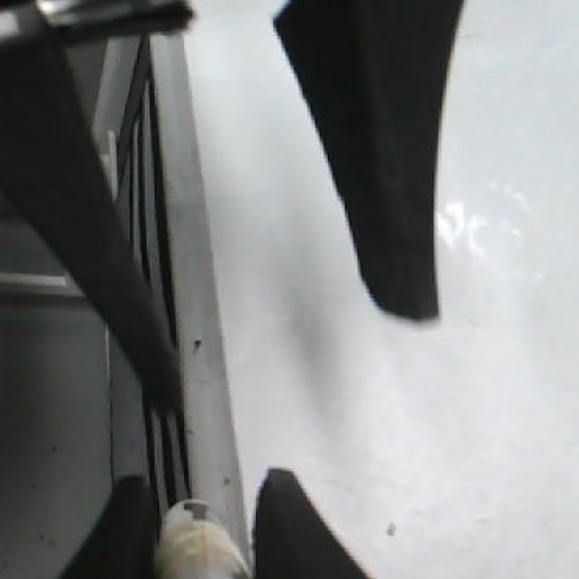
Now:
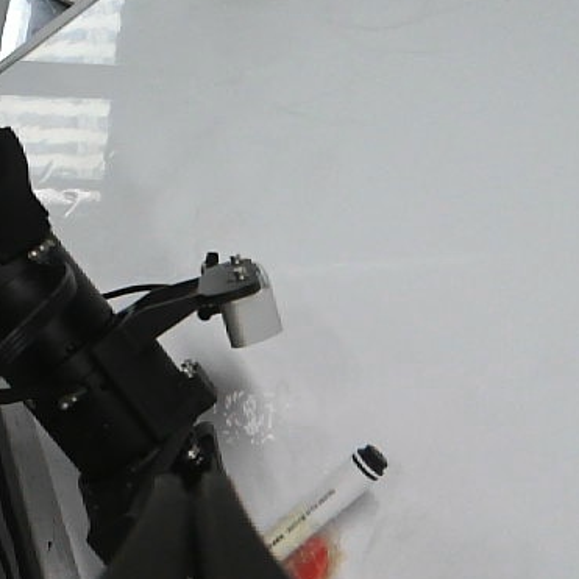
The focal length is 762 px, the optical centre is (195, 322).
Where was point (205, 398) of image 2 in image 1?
moved
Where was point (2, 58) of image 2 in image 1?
out of view
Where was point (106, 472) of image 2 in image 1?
moved
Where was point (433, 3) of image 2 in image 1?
out of view
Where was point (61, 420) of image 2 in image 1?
moved
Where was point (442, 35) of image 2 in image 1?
out of view
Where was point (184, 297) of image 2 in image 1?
moved
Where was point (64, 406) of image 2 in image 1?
moved
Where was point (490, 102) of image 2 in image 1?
out of view
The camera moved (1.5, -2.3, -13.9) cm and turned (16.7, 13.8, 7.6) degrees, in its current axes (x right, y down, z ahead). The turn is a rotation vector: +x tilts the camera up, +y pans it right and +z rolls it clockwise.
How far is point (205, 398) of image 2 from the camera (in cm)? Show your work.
Match in image 1: it moved, so can't triangulate
Estimated depth ≈ 36.1 cm
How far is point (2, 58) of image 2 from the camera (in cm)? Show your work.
Match in image 1: out of view, so can't triangulate
Estimated depth ≈ 79.7 cm
